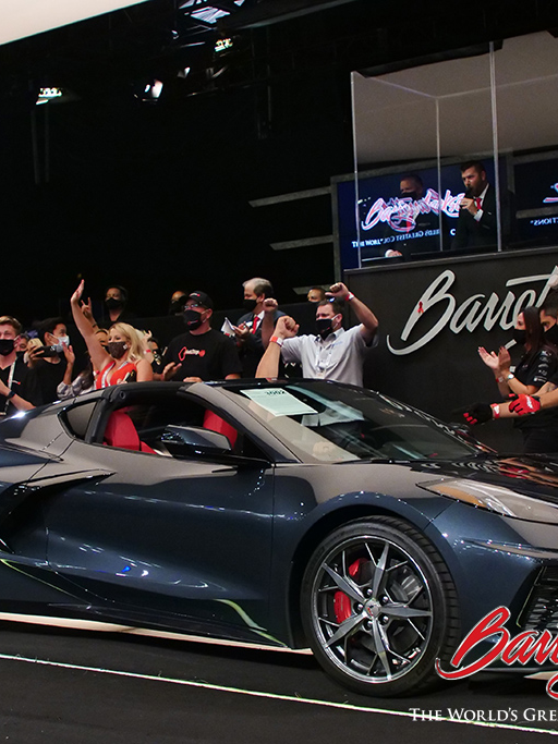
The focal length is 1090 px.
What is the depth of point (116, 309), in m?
9.461
